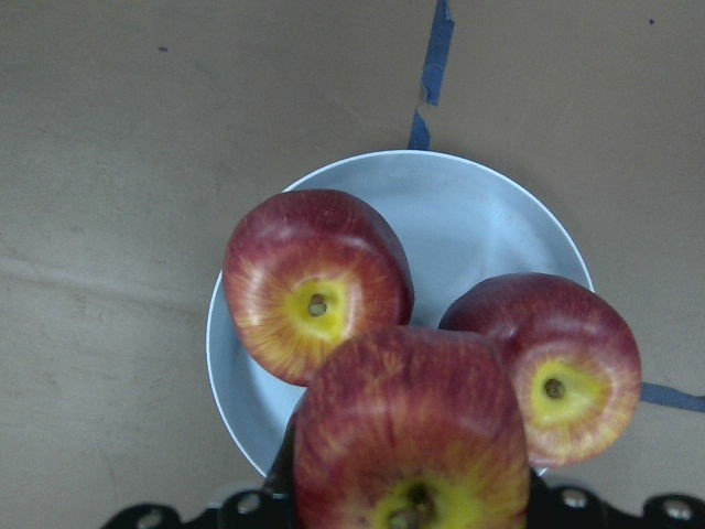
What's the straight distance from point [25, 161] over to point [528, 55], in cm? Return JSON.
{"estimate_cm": 24.8}
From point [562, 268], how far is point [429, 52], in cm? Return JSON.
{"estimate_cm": 11.8}
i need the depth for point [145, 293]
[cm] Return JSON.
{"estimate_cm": 26.0}
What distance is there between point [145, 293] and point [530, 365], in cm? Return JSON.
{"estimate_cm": 18.6}
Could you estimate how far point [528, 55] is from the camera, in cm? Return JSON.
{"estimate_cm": 23.9}
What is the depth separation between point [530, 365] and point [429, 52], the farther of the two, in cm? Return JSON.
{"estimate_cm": 5.5}
